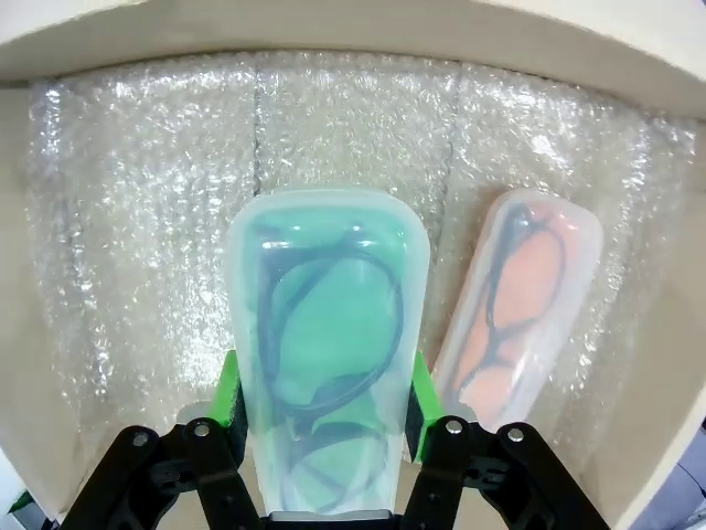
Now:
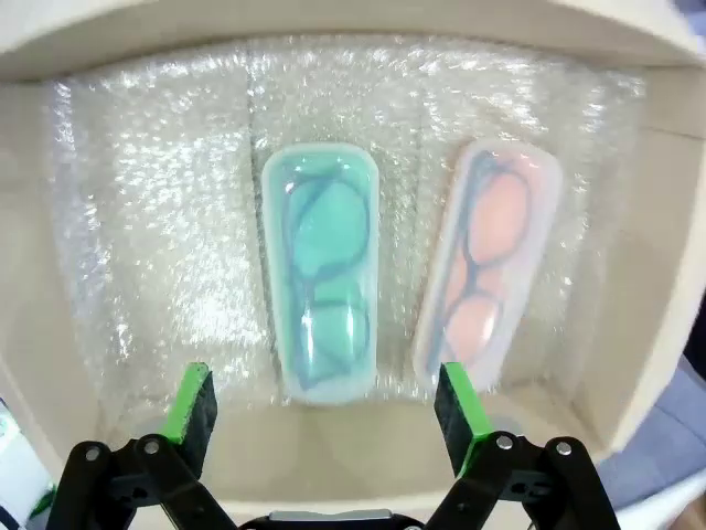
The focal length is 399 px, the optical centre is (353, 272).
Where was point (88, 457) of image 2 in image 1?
on the gripper
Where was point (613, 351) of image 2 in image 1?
[633, 427]
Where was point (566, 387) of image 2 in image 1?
[577, 456]
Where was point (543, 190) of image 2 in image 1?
[579, 251]
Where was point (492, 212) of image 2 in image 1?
[521, 273]
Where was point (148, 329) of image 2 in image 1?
[130, 363]
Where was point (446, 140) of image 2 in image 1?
[476, 187]
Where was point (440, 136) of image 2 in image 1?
[470, 181]
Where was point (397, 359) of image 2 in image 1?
hidden
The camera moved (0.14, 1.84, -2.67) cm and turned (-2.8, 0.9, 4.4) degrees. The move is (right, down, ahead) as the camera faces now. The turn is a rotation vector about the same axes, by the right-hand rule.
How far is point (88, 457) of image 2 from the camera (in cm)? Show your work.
Match in image 1: it moves with the camera, so can't triangulate
Depth by eye ≈ 7.6 cm
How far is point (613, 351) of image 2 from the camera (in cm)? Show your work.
Match in image 1: (633, 427)
Lens distortion: too large to triangulate
Depth by eye ≈ 21.5 cm
